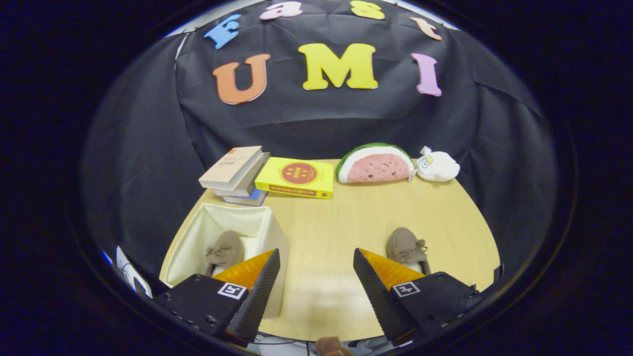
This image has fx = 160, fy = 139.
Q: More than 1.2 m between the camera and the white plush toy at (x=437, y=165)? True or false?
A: False.
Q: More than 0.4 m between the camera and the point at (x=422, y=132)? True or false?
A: True.
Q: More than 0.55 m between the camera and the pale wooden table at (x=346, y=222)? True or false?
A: False.
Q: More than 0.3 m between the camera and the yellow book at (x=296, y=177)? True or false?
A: True.
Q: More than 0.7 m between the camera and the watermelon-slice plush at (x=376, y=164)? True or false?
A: False.
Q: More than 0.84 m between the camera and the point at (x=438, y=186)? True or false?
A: False.
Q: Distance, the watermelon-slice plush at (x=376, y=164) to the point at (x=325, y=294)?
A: 0.470 m.
